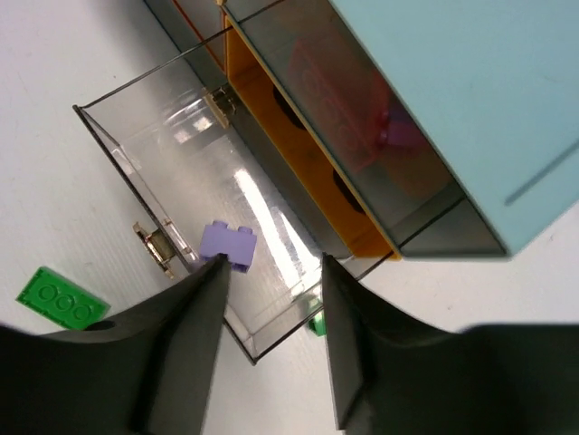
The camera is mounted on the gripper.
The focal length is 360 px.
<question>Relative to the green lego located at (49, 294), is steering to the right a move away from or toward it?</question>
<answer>Away from.</answer>
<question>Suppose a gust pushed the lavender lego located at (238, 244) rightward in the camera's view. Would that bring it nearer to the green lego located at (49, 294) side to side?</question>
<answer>No.</answer>
